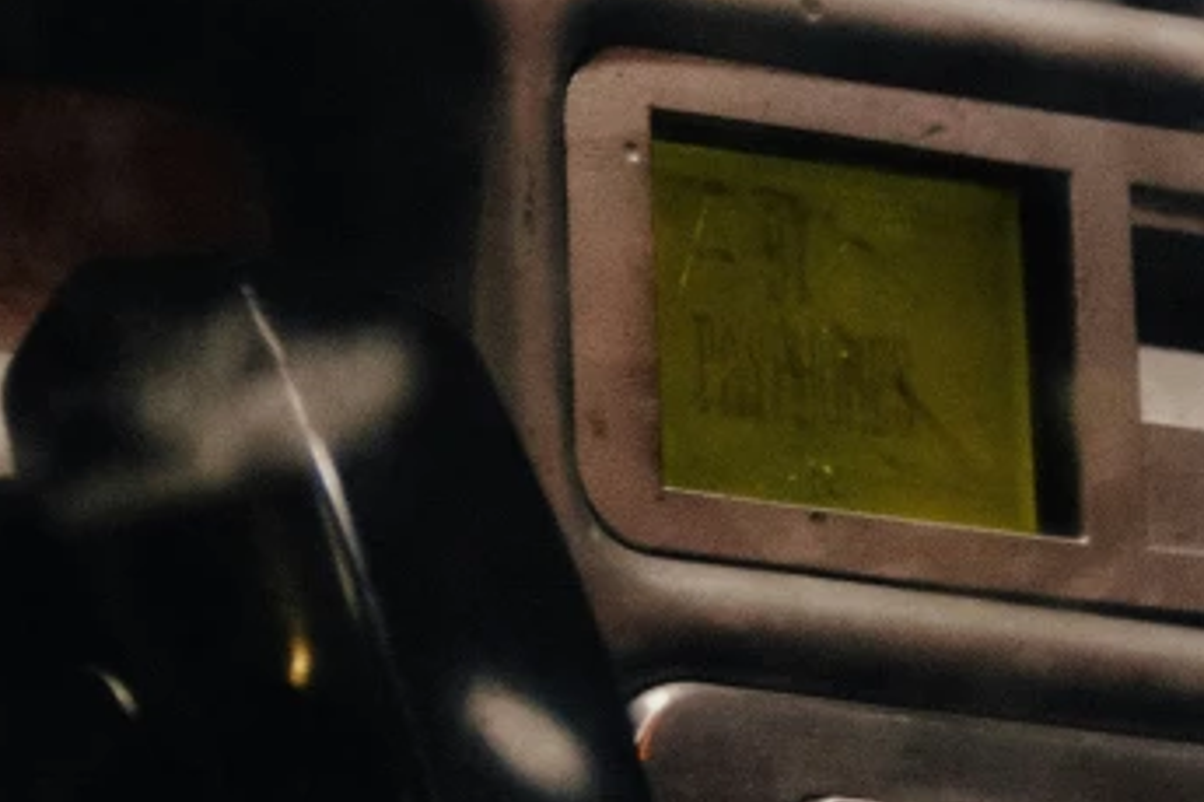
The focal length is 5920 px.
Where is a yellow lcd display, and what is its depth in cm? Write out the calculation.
Location: (841, 337)
Endpoints: (652, 197), (1034, 478)
Span in pixels = sqrt((1034 - 652)**2 + (478 - 197)**2) = 474 px
Real span ~ 6.3 cm
Depth = focal length * real span / span in pixels = 5920 * 6.3 / 474 = 78.7 cm
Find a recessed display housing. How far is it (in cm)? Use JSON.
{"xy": [981, 348], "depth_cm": 79.3}
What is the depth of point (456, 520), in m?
0.720
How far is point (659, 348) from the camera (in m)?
0.766
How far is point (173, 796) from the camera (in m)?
0.727
